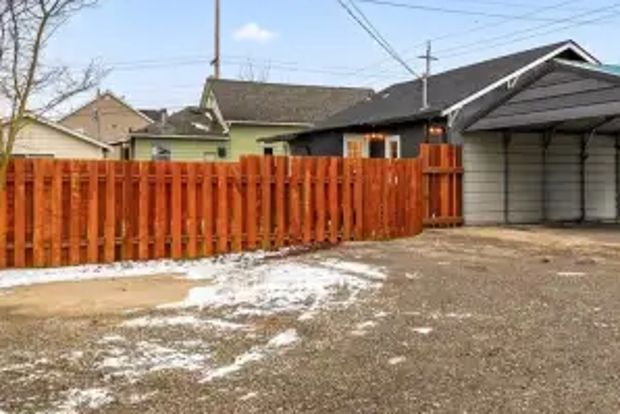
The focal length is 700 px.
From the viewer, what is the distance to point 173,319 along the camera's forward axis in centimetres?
636

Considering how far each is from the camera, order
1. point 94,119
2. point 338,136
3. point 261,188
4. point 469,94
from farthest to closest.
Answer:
point 94,119, point 338,136, point 469,94, point 261,188

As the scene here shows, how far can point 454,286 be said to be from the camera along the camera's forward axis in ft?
25.5

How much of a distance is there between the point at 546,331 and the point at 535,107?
30.9 feet

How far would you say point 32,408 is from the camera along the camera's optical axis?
3988mm

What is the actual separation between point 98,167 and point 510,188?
9511mm

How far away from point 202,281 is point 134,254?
2.88 metres

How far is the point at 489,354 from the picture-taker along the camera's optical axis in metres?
4.77

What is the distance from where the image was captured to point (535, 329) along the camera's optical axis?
548cm

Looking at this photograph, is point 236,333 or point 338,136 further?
point 338,136

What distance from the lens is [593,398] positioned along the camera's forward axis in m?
3.79

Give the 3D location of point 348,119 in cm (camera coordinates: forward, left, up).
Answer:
(2134, -121, 269)

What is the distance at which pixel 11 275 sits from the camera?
979 cm

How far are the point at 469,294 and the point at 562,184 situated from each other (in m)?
11.1

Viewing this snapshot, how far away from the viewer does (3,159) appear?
33.2 feet

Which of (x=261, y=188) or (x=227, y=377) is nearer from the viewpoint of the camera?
(x=227, y=377)

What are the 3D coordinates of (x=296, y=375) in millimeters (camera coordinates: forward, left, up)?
(4455, 72, -1041)

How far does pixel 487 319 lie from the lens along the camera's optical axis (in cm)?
593

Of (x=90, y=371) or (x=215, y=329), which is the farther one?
(x=215, y=329)

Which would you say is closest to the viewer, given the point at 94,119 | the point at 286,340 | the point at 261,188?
the point at 286,340

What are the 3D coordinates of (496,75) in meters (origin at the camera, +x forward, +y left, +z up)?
(17.31, -4.72, 3.32)

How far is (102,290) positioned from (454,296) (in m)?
3.93

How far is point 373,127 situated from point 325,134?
3.49 metres
